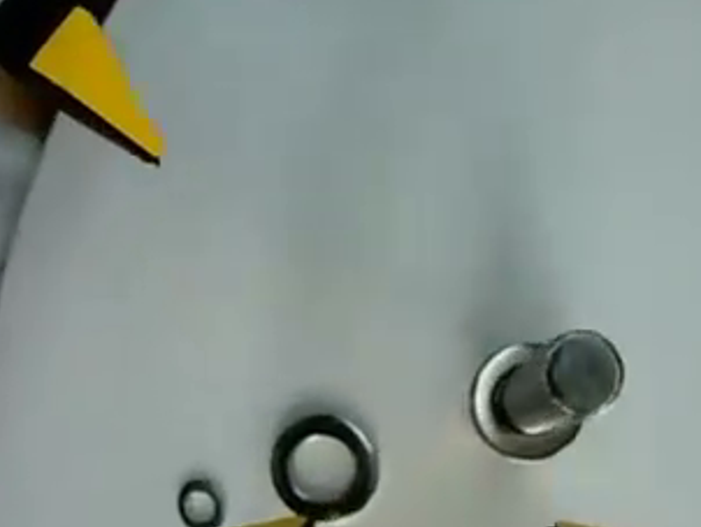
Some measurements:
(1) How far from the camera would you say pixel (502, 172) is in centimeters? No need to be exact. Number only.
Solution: 18
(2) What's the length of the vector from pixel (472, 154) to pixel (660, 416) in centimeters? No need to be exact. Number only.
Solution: 12
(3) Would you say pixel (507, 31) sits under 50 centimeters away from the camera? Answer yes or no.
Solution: Yes.
